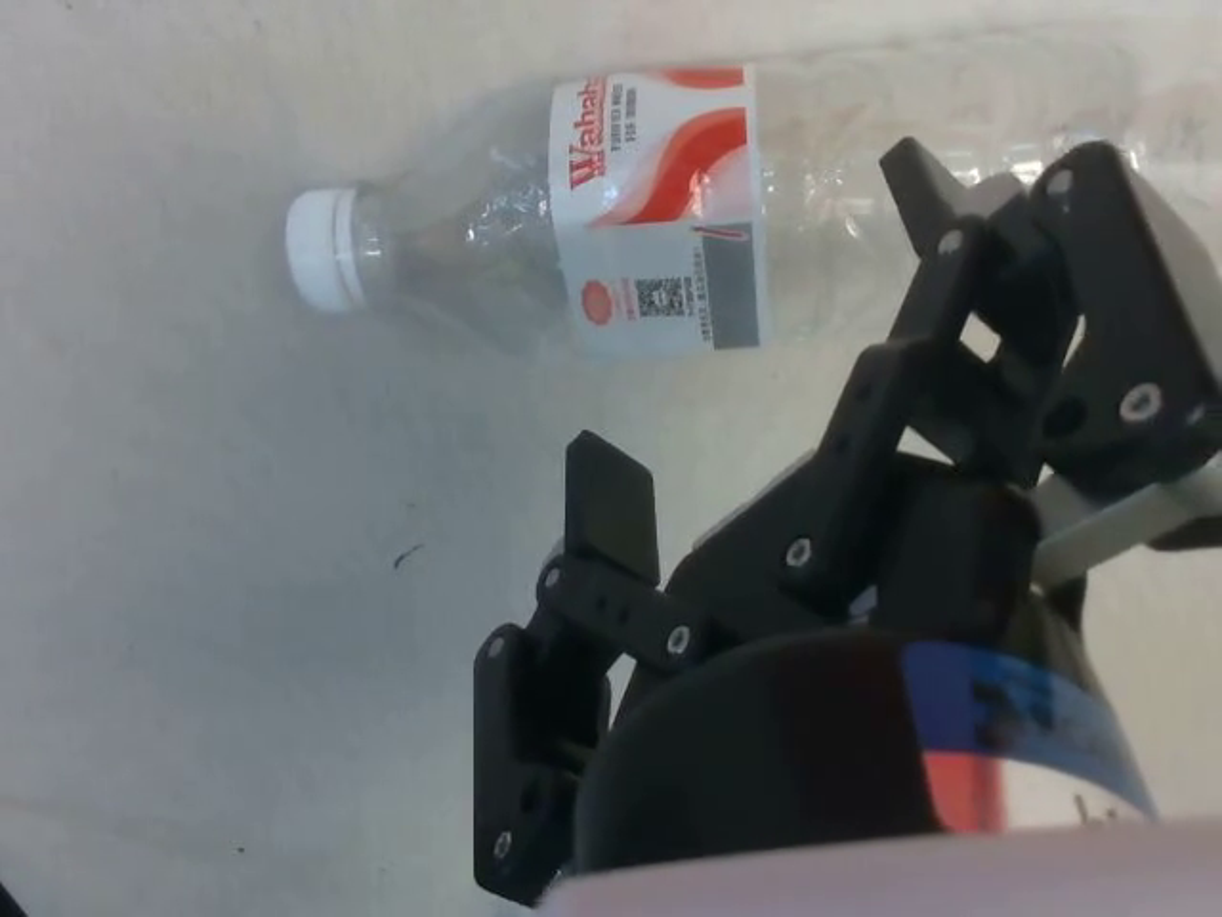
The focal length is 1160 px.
Which way would a fan aimed from the bottle at column 697, row 209 at the white cap at column 319, row 253 push the air, right or left as seen by the camera?
a: left
b: right
Answer: a: left
If a crop box centered on the white cap at column 319, row 253 were slid until it was centered on the bottle at column 697, row 209, would it slide left or right?
a: left
b: right
Answer: b: right
